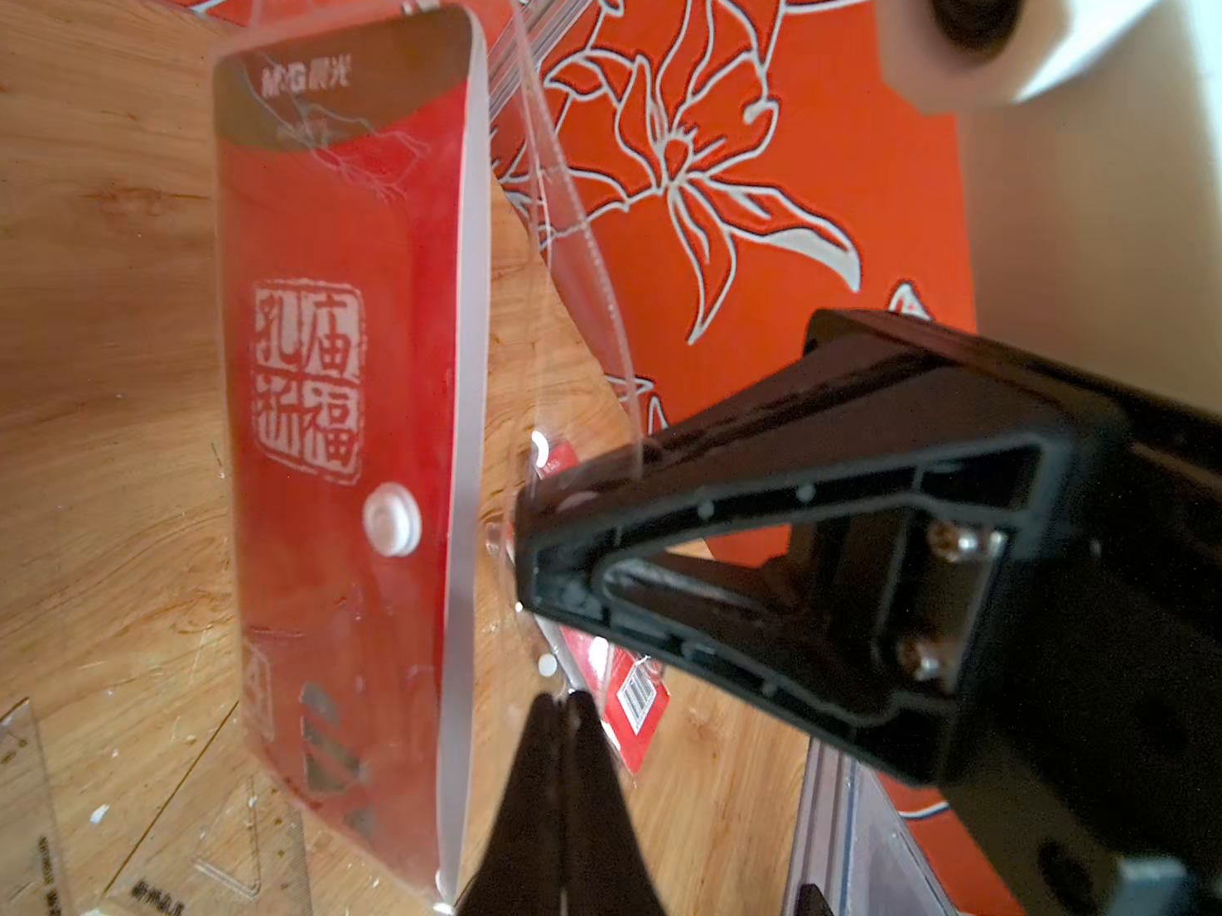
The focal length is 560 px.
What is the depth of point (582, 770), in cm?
7.5
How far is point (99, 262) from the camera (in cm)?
26.0
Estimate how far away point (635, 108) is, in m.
0.58
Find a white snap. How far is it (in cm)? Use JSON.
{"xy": [388, 507], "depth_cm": 9.5}
